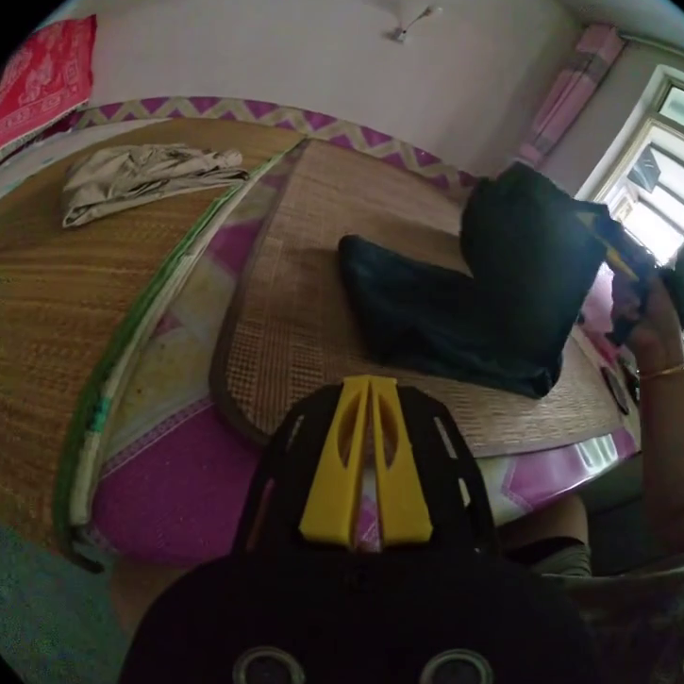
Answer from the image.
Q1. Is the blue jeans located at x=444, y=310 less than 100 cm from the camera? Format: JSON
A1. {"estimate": true}

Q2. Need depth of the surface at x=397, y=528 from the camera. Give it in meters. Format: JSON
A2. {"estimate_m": 0.056}

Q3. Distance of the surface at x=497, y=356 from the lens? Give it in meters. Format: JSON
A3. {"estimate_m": 0.422}

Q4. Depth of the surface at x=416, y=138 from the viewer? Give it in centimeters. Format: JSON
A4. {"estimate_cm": 167.0}

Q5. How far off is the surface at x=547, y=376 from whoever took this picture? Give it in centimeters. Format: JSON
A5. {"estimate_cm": 43.2}

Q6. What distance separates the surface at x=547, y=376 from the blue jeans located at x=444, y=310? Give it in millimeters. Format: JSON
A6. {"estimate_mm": 258}

